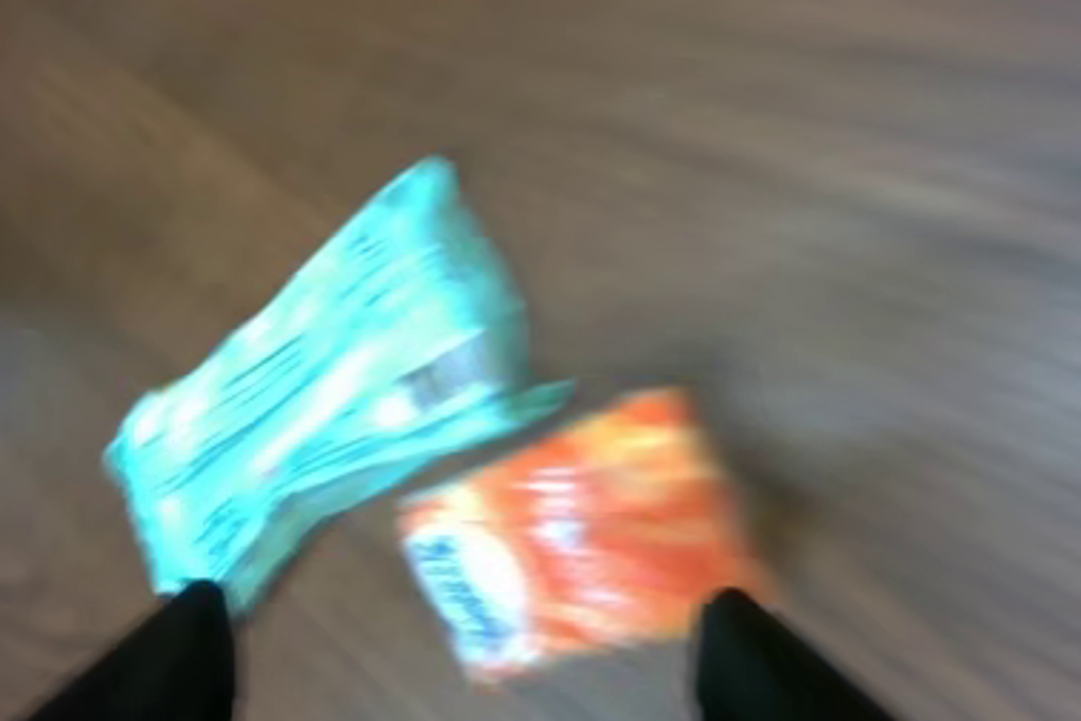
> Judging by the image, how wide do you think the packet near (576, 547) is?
0.048 m
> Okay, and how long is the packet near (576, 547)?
0.075 m
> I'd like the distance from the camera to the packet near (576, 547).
0.209 m
